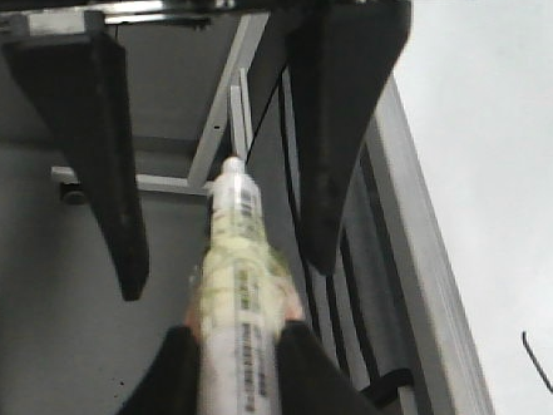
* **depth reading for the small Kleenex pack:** Small Kleenex pack not found
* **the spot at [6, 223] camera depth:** 1.17 metres
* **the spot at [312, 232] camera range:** 0.17 metres
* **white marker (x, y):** [241, 280]
